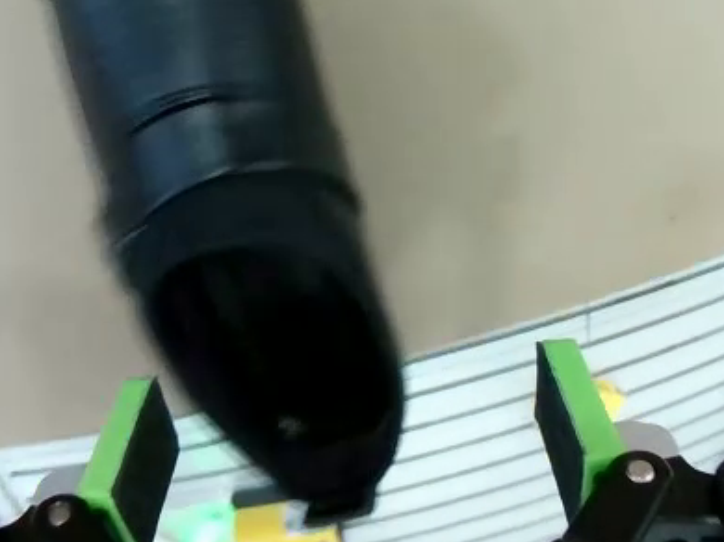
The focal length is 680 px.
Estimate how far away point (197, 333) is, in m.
0.19
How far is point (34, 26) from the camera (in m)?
0.23
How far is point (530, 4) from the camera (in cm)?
24.6
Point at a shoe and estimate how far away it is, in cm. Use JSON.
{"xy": [192, 99], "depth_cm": 17.2}
